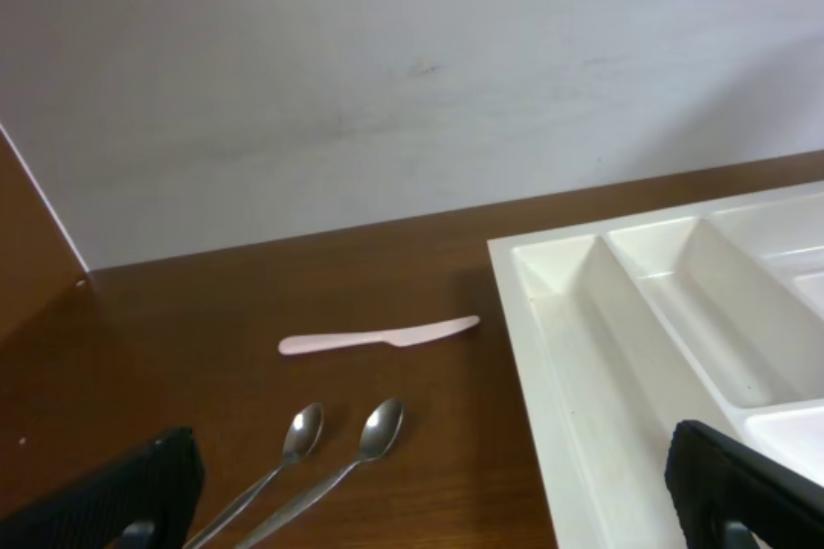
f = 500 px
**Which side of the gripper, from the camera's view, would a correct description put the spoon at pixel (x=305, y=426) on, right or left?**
Left

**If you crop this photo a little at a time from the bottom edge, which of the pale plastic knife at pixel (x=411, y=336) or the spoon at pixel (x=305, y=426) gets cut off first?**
The spoon

